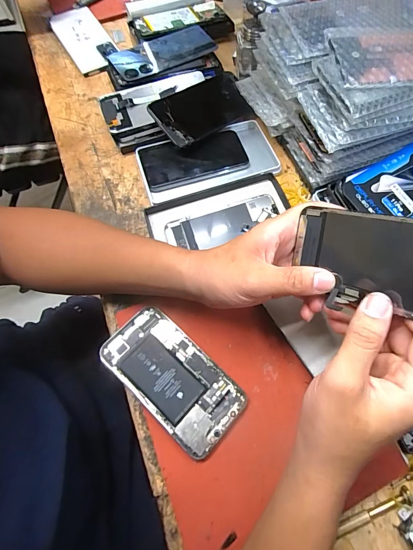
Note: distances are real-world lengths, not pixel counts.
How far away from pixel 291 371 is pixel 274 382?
0.020 metres

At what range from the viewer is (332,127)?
1.108ft

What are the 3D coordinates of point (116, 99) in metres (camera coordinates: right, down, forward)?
(-0.122, -0.251, 0.471)

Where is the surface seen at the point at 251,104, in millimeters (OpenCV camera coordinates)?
(64, -236, 433)

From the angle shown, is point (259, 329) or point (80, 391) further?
point (80, 391)

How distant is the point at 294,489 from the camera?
23.7 centimetres

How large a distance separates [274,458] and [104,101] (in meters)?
0.486

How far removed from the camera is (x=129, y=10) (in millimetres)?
560

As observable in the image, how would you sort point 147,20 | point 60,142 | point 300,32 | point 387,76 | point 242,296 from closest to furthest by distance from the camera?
point 242,296 < point 387,76 < point 300,32 < point 60,142 < point 147,20

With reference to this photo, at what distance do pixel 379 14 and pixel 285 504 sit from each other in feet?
1.643

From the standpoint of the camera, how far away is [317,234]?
26.7 centimetres

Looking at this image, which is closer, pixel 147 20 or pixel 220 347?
pixel 220 347

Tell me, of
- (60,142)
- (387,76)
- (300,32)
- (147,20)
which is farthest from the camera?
(147,20)

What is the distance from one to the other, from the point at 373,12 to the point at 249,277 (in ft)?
1.203

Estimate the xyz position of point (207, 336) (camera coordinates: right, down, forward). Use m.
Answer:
(0.005, 0.063, 0.372)

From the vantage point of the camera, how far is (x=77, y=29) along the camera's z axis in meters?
0.556

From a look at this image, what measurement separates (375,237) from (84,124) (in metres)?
0.433

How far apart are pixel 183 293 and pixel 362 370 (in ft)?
0.554

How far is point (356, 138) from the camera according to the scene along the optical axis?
330mm

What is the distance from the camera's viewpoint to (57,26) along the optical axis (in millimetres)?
559

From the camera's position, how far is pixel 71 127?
49.7cm

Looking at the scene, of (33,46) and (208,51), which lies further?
(33,46)

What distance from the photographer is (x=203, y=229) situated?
1.418 feet
